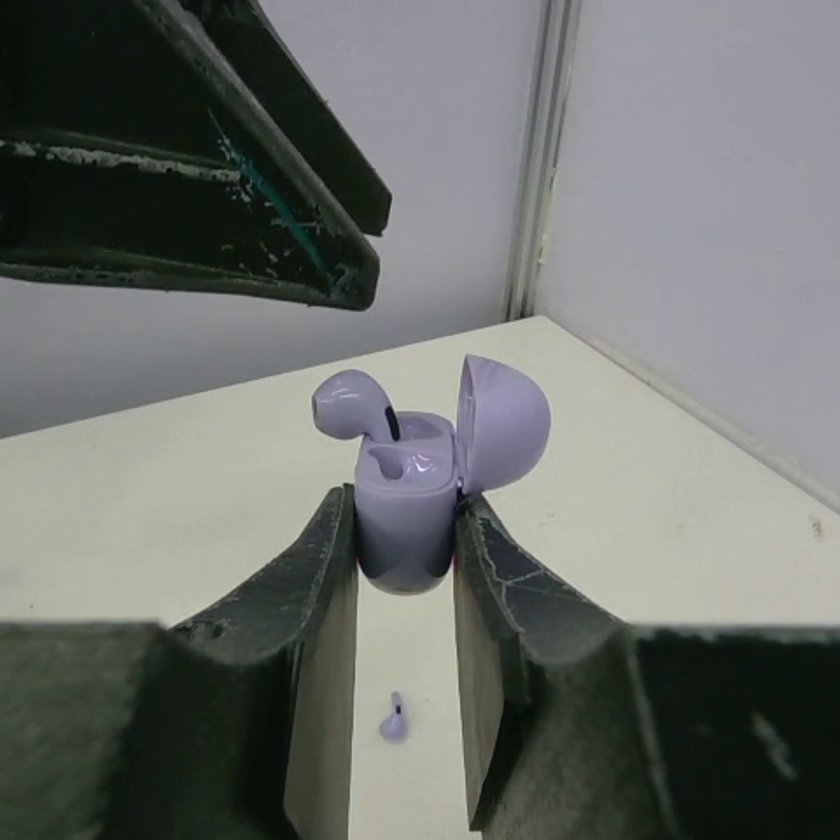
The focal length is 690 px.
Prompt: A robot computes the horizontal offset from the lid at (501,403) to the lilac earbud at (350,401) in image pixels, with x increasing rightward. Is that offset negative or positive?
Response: negative

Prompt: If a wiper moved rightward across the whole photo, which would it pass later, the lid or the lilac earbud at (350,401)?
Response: the lid

